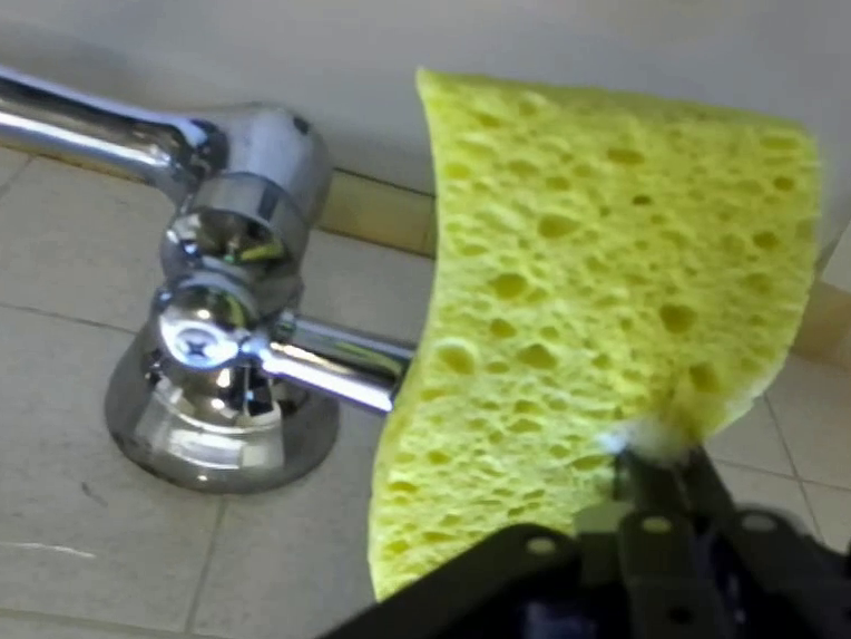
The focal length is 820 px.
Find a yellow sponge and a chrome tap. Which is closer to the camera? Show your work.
Yellow sponge: at (613, 257), depth ≈ 13.5 cm
Chrome tap: at (217, 346), depth ≈ 16.1 cm
Comparison: 13.5 < 16.1
Closer to the camera: yellow sponge
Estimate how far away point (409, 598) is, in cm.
10.7
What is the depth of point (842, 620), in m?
0.10
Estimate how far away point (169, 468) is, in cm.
24.1
